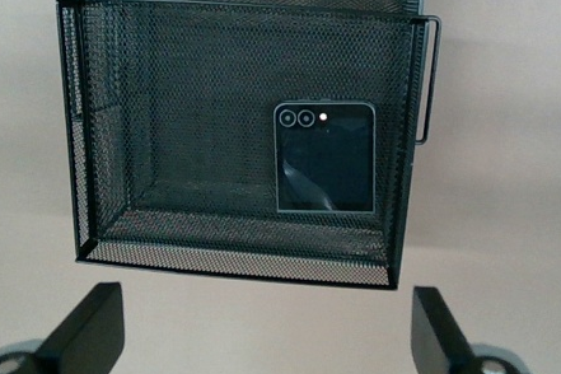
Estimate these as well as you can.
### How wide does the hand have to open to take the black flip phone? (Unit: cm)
~7.0 cm

